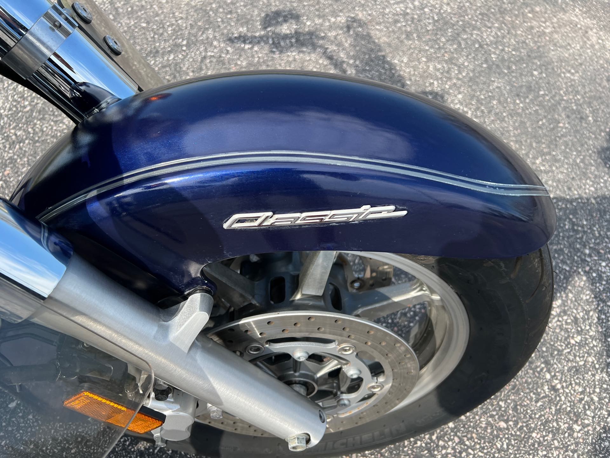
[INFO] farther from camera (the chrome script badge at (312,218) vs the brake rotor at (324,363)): brake rotor
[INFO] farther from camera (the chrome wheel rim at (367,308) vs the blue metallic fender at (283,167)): chrome wheel rim
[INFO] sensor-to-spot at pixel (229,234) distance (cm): 88.8
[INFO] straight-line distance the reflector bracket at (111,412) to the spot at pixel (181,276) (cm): 16.9
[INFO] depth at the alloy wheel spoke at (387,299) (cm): 116.4
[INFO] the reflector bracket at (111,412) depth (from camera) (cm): 93.4
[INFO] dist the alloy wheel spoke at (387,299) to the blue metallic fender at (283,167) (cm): 37.4
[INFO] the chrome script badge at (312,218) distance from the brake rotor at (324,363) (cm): 34.8
